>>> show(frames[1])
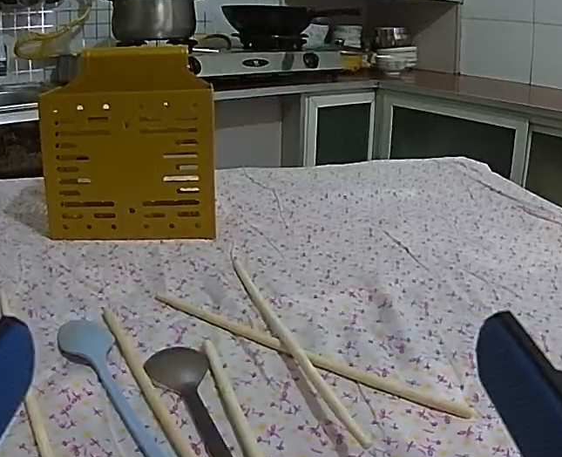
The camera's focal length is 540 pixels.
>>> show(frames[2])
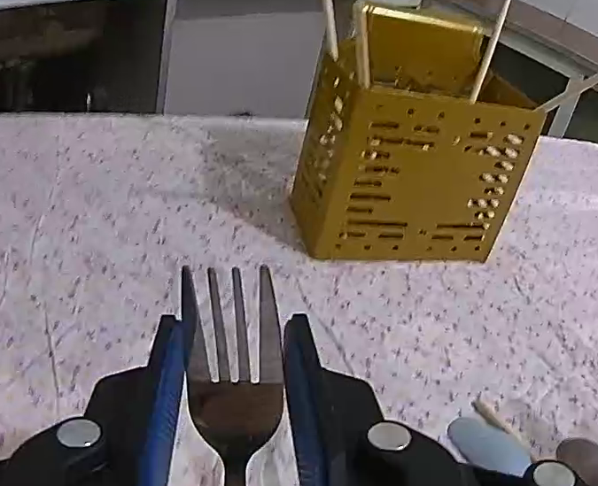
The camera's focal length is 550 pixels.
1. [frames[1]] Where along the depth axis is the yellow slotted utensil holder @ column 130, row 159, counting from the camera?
44 cm
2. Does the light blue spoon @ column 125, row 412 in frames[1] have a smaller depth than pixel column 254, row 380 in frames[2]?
no
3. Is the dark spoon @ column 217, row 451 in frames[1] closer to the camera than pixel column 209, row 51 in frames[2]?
yes
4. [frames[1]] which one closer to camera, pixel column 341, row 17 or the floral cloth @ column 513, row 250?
the floral cloth @ column 513, row 250
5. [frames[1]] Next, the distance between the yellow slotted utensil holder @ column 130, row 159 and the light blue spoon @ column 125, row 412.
24 cm
